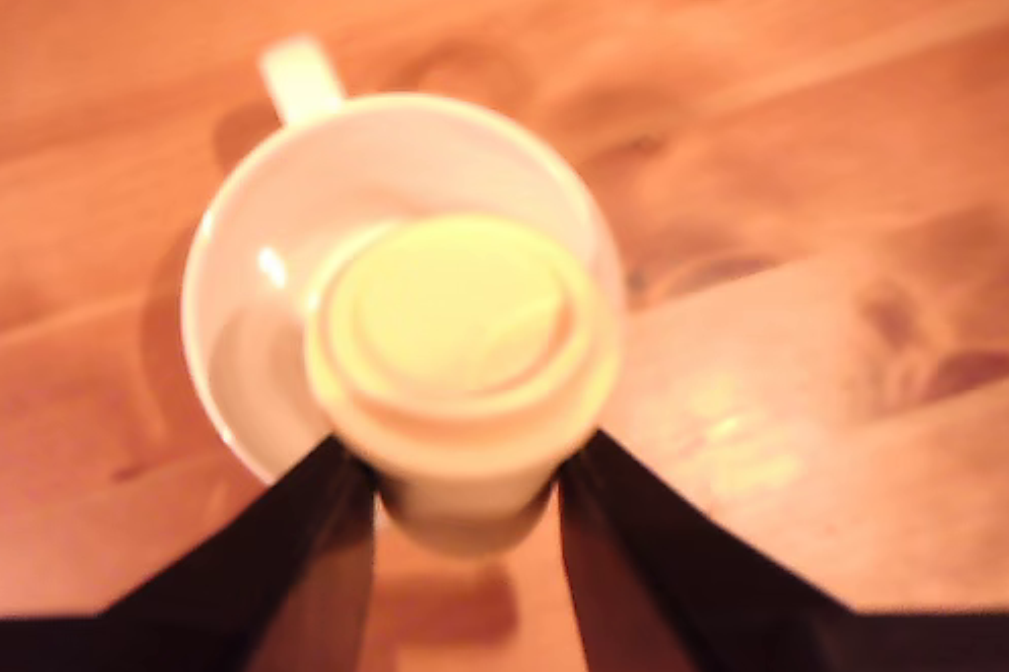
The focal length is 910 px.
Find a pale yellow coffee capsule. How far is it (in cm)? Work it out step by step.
Position in the image: (465, 348)
Edge pixels: (356, 450), (596, 286)
Apparent size = √((596 − 356)² + (450 − 286)²) = 291 px
True size ≈ 3.0 cm
Depth = focal length × true size / apparent size = 910 × 3.0 / 291 = 9.4 cm
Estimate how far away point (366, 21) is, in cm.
27.6
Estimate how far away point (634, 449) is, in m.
0.246
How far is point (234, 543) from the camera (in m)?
0.091
